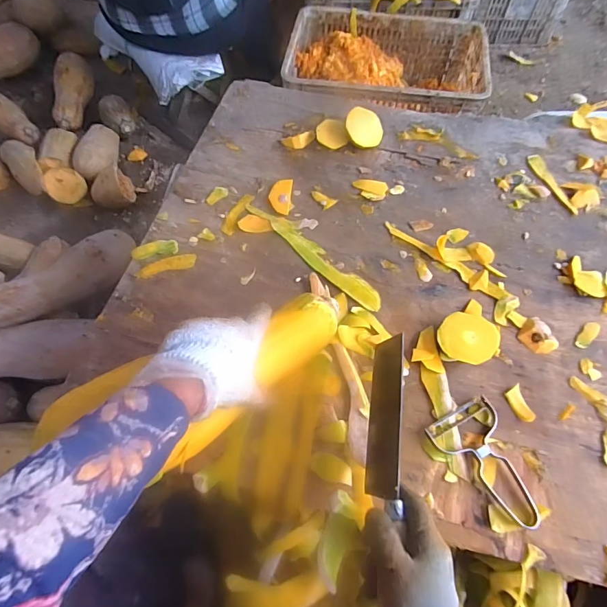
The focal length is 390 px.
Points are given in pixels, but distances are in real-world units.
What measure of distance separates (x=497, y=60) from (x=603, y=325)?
4.520 ft

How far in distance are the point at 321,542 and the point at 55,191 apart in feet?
3.717

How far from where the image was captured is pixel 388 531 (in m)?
0.331

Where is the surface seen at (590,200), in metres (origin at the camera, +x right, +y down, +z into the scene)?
(0.486, -0.173, 0.667)

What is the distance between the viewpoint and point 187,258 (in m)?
0.616

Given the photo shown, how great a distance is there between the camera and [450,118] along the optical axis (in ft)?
2.526

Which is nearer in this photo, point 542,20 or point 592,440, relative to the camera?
point 592,440

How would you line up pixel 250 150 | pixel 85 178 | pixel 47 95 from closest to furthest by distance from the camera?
pixel 250 150 < pixel 85 178 < pixel 47 95

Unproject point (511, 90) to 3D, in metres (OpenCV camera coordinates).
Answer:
(0.743, -0.755, 1.431)

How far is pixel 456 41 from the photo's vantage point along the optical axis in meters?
1.194

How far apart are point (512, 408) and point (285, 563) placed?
36.3 centimetres

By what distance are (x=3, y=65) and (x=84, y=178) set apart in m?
0.695

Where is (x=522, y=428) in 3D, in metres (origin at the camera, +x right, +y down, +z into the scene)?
(0.279, 0.159, 0.487)

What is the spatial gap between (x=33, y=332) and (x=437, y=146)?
873mm

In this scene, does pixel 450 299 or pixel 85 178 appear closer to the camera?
pixel 450 299

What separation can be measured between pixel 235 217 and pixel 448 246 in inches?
13.68

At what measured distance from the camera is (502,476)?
0.459 metres

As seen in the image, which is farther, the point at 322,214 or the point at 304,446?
the point at 322,214

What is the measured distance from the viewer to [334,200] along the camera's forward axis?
2.208 ft

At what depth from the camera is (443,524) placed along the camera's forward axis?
0.436 metres

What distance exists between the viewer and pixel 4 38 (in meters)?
1.436

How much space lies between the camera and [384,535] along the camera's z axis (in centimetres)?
32.8

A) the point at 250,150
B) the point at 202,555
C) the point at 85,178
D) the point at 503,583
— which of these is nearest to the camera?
the point at 503,583
